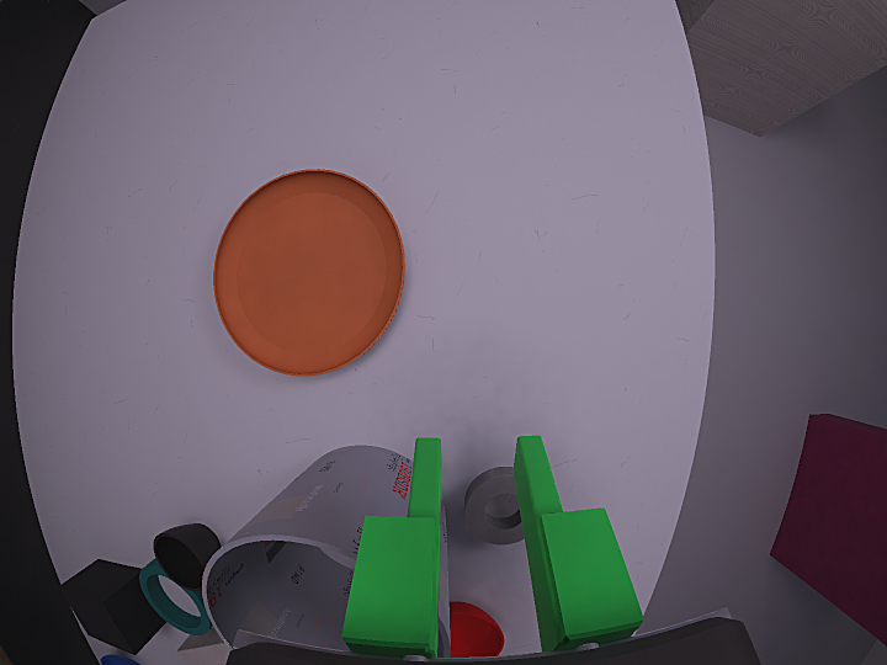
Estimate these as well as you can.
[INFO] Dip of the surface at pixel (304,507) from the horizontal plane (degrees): 88
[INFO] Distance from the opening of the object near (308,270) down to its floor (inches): 0.5
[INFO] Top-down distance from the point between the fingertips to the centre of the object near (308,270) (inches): 5.8
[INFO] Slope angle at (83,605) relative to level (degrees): 0
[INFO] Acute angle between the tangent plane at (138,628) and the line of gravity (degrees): 0
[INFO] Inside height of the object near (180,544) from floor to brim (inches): 1.6
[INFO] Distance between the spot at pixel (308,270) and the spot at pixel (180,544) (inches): 11.7
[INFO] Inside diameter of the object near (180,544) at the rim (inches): 2.2
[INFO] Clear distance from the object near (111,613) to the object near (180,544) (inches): 4.2
